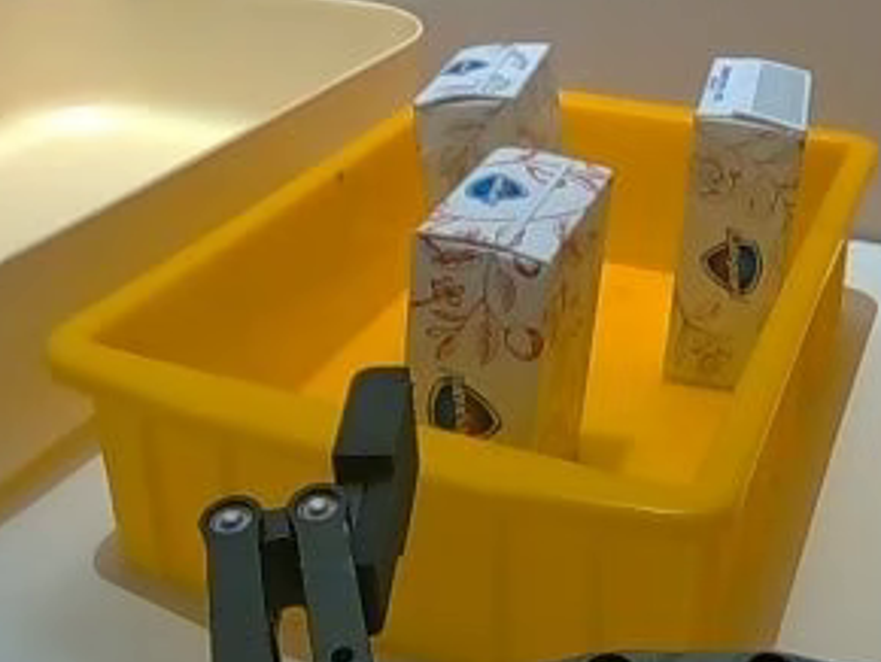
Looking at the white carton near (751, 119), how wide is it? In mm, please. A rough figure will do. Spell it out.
Thirty-three millimetres.

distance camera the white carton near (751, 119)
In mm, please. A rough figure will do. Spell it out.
Three hundred seventy-one millimetres.

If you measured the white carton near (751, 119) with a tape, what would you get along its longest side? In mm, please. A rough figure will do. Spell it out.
One hundred eleven millimetres.

